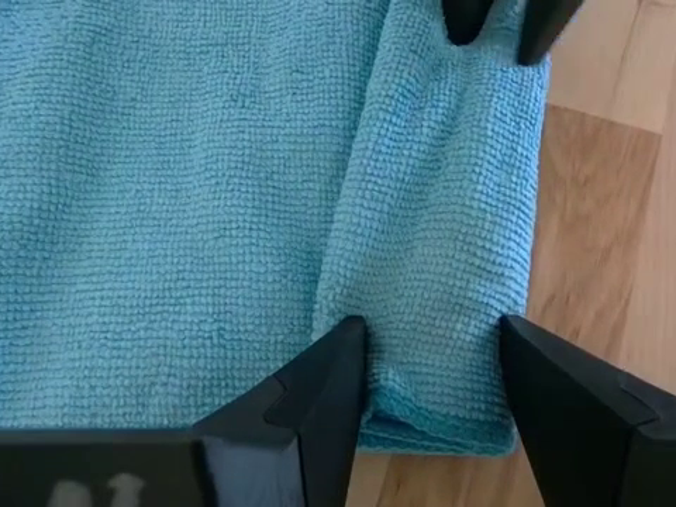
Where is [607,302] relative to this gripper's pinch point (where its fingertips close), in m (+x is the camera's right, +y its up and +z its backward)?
(0.048, 0.008, -0.004)

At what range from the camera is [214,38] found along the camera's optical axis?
135mm

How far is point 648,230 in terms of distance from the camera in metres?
0.114

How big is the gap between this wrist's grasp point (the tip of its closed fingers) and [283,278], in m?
0.038

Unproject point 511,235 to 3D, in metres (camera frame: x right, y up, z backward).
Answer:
(0.038, 0.004, -0.097)

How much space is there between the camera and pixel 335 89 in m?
0.122

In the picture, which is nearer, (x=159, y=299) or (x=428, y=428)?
(x=428, y=428)

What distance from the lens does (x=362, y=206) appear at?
105 mm

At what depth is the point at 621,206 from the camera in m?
0.117

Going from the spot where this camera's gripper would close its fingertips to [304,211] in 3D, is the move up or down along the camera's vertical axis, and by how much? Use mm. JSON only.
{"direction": "up", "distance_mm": 31}

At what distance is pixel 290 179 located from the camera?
0.119 meters

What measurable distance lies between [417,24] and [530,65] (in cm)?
3.0

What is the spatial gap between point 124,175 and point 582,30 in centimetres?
13.8

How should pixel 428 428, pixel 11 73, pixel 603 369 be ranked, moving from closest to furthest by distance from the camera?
pixel 603 369 → pixel 428 428 → pixel 11 73

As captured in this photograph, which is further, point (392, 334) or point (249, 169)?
point (249, 169)

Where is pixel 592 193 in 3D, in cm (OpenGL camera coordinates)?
(7.0, 1.7, -11.9)

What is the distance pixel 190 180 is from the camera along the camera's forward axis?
0.123 metres

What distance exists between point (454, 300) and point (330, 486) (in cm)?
4.3

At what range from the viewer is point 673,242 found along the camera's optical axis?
0.112m

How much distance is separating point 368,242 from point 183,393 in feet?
0.173

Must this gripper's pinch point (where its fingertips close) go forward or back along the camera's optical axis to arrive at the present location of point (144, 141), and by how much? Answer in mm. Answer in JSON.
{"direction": "forward", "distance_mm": 22}

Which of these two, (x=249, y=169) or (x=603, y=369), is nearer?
(x=603, y=369)

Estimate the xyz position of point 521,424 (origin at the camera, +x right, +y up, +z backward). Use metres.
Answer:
(0.037, -0.035, -0.088)

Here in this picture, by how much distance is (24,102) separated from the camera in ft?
0.427

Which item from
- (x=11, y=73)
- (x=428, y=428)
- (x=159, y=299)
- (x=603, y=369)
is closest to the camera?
(x=603, y=369)

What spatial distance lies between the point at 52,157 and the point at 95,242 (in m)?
0.026
